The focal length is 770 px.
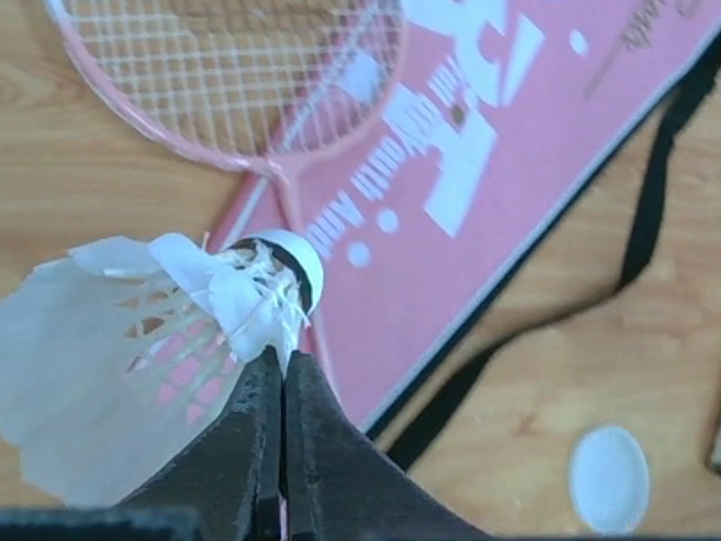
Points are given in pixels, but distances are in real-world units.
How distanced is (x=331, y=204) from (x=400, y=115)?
0.071 m

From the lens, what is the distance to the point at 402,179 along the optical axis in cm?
41.1

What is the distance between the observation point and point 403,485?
8.5cm

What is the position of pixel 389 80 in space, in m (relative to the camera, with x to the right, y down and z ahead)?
(0.015, -0.101, 0.412)

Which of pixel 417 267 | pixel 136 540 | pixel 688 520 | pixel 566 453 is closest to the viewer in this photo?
pixel 136 540

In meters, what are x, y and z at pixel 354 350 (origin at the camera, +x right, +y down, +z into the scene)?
(-0.004, 0.040, 0.383)

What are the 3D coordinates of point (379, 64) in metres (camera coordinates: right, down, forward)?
(0.009, -0.110, 0.411)

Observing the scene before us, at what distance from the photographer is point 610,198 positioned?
535mm

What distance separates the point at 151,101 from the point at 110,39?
33 mm

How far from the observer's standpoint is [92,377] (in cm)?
15.3

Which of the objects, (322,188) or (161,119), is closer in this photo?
(161,119)

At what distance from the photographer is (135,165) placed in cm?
35.0

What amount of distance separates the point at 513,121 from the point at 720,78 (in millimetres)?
254

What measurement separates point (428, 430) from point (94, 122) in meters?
0.230

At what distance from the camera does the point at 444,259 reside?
0.421 meters

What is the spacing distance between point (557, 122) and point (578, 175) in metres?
0.036

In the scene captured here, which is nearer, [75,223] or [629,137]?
[75,223]

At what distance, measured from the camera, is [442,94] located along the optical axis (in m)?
0.438

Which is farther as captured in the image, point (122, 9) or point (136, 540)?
point (122, 9)

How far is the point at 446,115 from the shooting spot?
43.7 cm

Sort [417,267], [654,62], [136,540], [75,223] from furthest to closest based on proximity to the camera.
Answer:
1. [654,62]
2. [417,267]
3. [75,223]
4. [136,540]

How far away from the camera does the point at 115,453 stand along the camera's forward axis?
0.152 metres

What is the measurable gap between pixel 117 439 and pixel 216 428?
0.061 m
